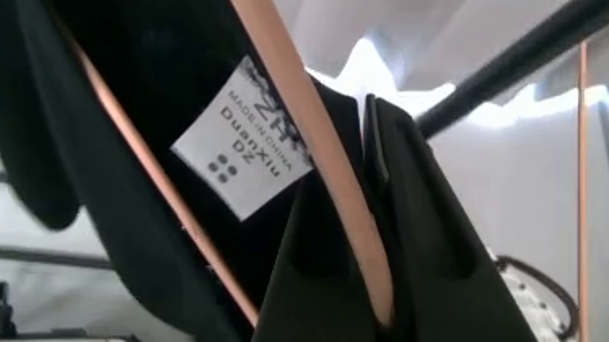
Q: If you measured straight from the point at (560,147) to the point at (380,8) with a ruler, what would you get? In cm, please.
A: Approx. 68.0 centimeters
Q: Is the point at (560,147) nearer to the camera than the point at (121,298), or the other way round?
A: The point at (121,298)
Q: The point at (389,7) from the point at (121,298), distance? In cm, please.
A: Approx. 78.3 centimeters
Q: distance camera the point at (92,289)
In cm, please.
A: Approx. 104.4 centimeters
